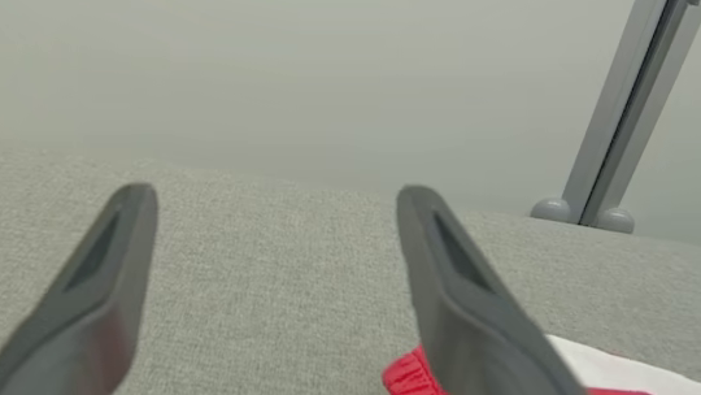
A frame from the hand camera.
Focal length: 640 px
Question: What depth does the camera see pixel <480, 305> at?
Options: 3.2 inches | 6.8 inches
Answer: 3.2 inches

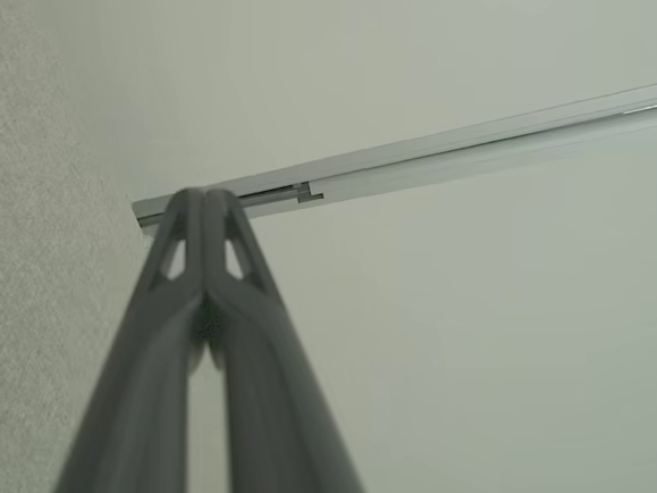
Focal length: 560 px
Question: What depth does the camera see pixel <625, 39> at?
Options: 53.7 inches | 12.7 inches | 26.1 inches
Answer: 26.1 inches

